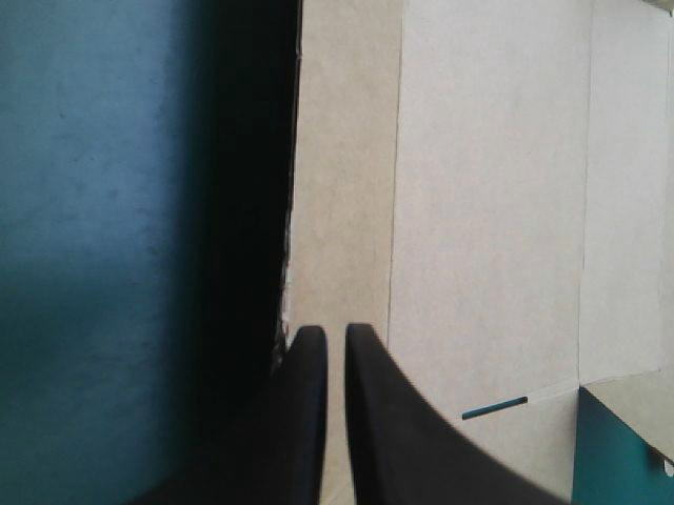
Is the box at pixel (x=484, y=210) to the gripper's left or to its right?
Right.
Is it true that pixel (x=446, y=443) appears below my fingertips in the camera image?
Yes.
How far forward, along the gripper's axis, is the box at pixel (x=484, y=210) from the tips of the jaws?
~17.9 cm.
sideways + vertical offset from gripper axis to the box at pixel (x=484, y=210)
Right by 8.6 cm, down by 2.5 cm.
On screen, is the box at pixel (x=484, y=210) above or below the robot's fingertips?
Above.
